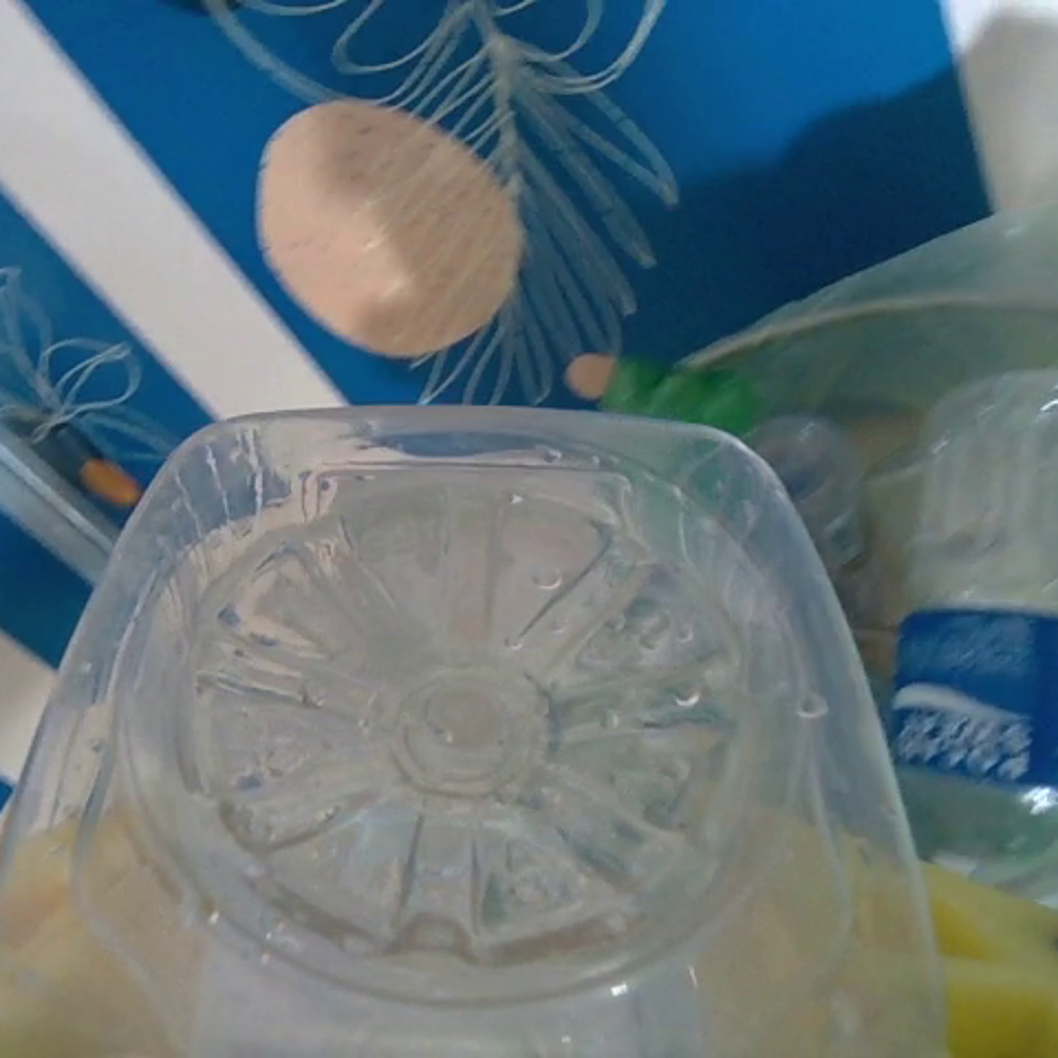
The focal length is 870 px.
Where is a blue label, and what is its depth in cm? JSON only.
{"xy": [1015, 699], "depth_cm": 22.8}
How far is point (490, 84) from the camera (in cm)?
43.6
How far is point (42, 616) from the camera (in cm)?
85.7
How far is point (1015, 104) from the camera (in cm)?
37.2
